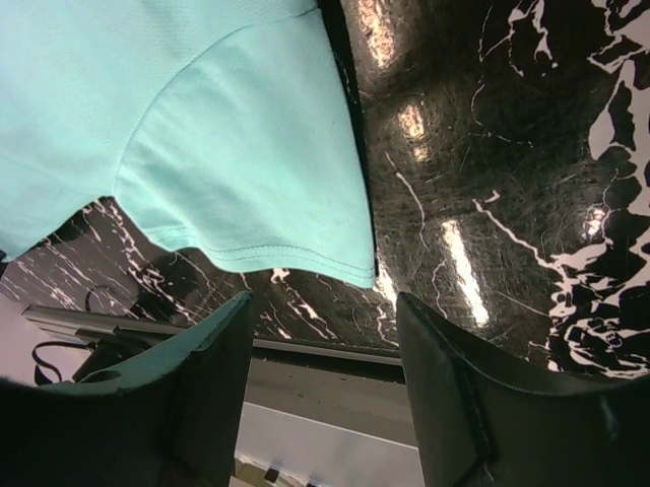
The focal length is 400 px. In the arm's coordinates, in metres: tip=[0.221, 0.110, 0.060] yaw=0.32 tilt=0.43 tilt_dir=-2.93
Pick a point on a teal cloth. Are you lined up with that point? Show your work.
Teal cloth: at (197, 112)
Spot straight below the gripper: (373, 211)
Gap right in the image ≈ -0.084 m
Gap up in the image ≈ 0.034 m
Image right, in the arm's axes = (cos(yaw), sin(yaw)) = (cos(0.32), sin(0.32)) = (0.949, 0.315)
Image up, in the arm's axes = (-sin(yaw), cos(yaw)) = (-0.315, 0.949)
Move = gap right * image right + gap up * image up = -0.084 * (0.949, 0.315) + 0.034 * (-0.315, 0.949) = (-0.090, 0.006) m
Target = tip + move = (0.221, 0.110) + (-0.090, 0.006) = (0.131, 0.116) m
Length of the move = sqrt((-0.090)^2 + 0.006^2) = 0.090 m
Lined up (within 0.02 m)? 0.090 >= 0.02, so no
